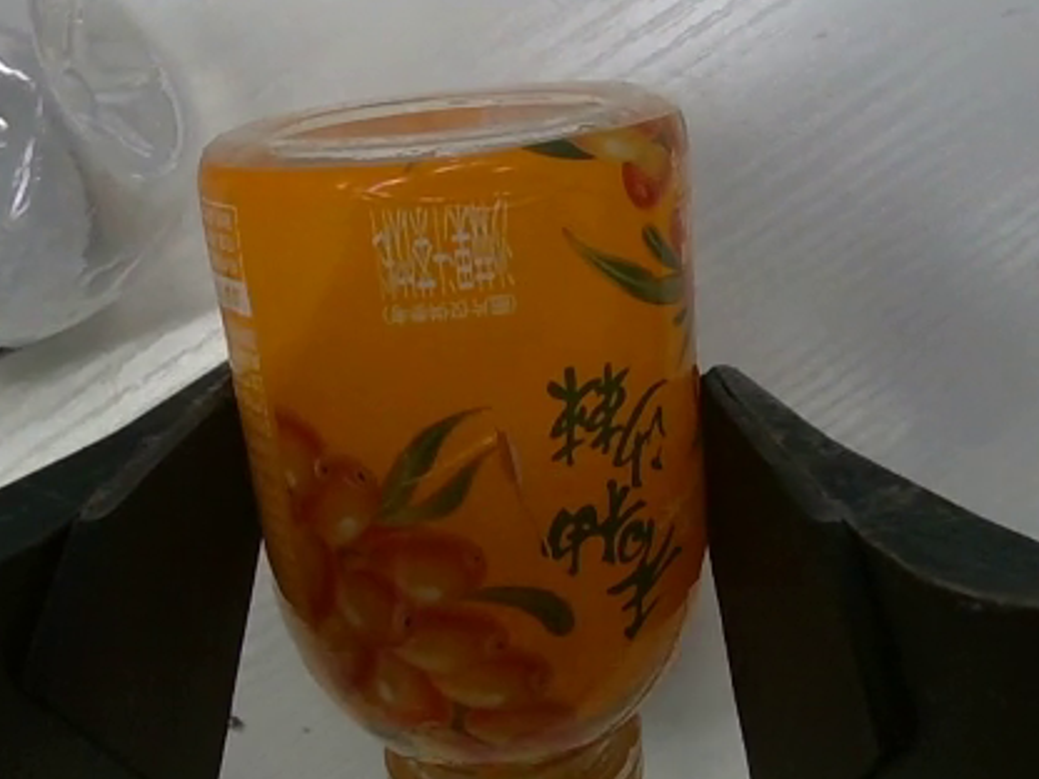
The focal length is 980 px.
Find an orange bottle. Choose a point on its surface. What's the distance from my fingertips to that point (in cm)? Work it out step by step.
Where the fingertips would meet: pixel (490, 387), depth ≈ 14.9 cm
Orange bottle: pixel (453, 273), depth ≈ 10.1 cm
Forward = object depth − fingertip depth = 10.1 − 14.9 = -4.8 cm
Right of the fingertips ≈ -0.2 cm
Down from the fingertips ≈ -1.7 cm
Straight-line distance = √(forward² + right² + down²) = √((-4.8)² + (-0.2)² + (-1.7)²) = 5.1 cm
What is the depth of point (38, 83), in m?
0.134
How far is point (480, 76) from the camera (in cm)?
19.0
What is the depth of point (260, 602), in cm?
19.0
